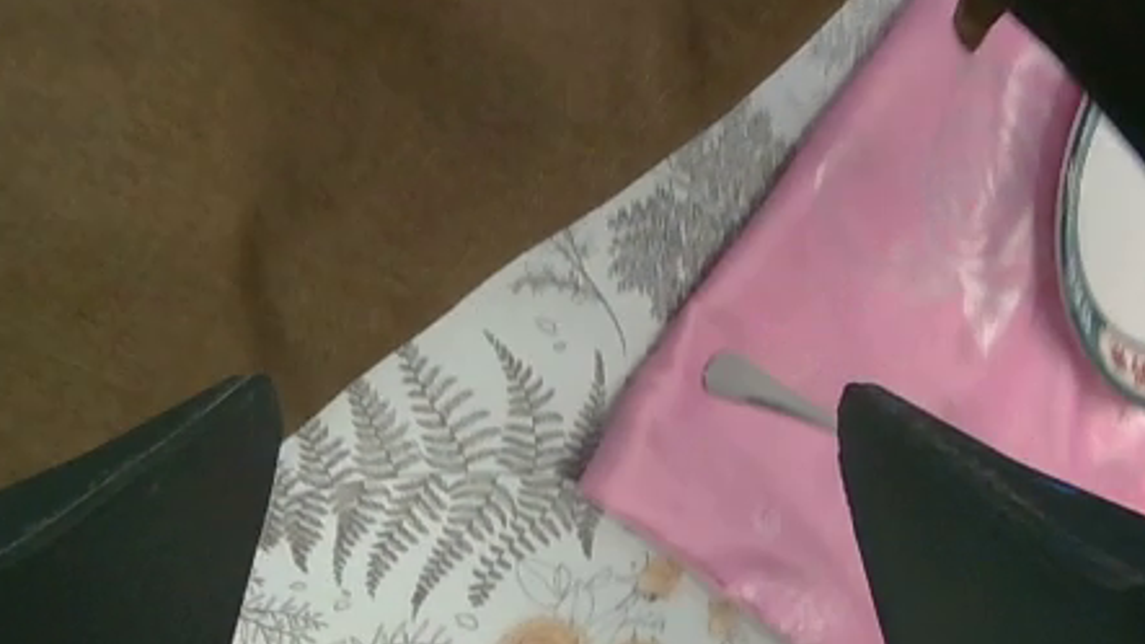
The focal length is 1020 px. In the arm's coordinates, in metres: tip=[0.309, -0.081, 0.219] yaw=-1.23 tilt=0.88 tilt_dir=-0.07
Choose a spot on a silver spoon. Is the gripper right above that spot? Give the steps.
Silver spoon: at (730, 376)
Where the gripper would land: (304, 287)
Offset right in the picture ~ 0.158 m
Offset up in the picture ~ -0.040 m
Picture right, in the arm's axes = (cos(yaw), sin(yaw)) = (cos(-1.23), sin(-1.23)) = (0.334, -0.942)
Picture up, in the arm's axes = (-sin(yaw), cos(yaw)) = (0.942, 0.334)
Move = offset right * picture right + offset up * picture up = 0.158 * (0.334, -0.942) + (-0.040) * (0.942, 0.334) = (0.015, -0.162) m
Target = tip + move = (0.309, -0.081) + (0.015, -0.162) = (0.324, -0.243) m
Length of the move = sqrt(0.015**2 + (-0.162)**2) = 0.163 m
Lined up (within 0.02 m)? 0.163 >= 0.02, so no
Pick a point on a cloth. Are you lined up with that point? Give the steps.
Cloth: at (898, 270)
Where the gripper would land: (304, 287)
Offset right in the picture ~ 0.233 m
Offset up in the picture ~ -0.002 m
Picture right, in the arm's axes = (cos(yaw), sin(yaw)) = (cos(-1.23), sin(-1.23)) = (0.334, -0.942)
Picture up, in the arm's axes = (-sin(yaw), cos(yaw)) = (0.942, 0.334)
Move = offset right * picture right + offset up * picture up = 0.233 * (0.334, -0.942) + (-0.002) * (0.942, 0.334) = (0.076, -0.220) m
Target = tip + move = (0.309, -0.081) + (0.076, -0.220) = (0.385, -0.301) m
Length of the move = sqrt(0.076**2 + (-0.220)**2) = 0.233 m
Lined up (within 0.02 m)? 0.233 >= 0.02, so no
